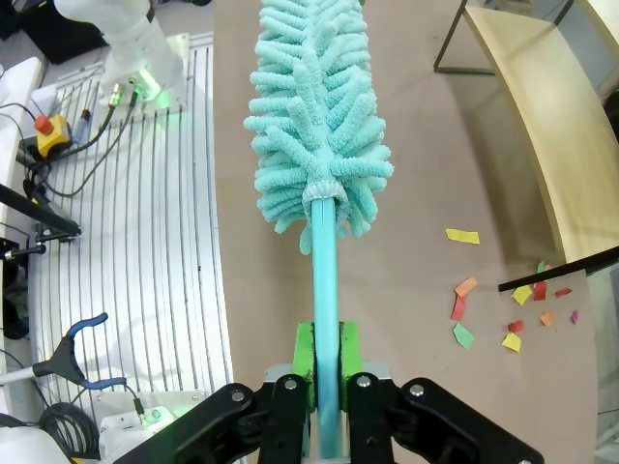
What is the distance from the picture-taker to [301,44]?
5.64 inches

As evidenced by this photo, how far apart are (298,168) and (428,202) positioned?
402mm

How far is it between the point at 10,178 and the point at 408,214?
32.04 inches

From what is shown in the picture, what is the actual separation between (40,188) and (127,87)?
1.027ft

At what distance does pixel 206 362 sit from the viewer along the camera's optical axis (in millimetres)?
572

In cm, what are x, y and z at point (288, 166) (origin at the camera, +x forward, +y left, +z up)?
(14.0, 0.7, 3.0)

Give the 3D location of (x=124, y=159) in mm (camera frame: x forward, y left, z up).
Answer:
(666, 391, 169)

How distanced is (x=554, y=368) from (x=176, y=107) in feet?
2.893

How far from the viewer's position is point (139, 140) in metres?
0.676

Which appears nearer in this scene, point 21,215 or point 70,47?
point 21,215

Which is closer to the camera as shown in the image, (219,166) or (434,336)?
(434,336)

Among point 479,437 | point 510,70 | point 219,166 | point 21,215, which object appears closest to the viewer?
point 479,437

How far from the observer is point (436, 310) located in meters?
0.456

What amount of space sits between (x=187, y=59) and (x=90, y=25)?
1.378m

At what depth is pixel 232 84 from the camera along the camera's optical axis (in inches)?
21.52

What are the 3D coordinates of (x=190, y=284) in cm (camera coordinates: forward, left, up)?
(60.6, 21.1, -8.3)

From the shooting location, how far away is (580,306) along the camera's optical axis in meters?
0.453

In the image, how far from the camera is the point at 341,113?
13.3 cm

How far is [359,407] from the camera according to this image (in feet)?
0.305

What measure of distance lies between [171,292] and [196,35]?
63.5 centimetres

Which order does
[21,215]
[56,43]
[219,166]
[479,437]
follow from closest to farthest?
[479,437], [219,166], [21,215], [56,43]

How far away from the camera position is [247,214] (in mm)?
491

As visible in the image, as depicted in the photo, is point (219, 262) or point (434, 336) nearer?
point (434, 336)
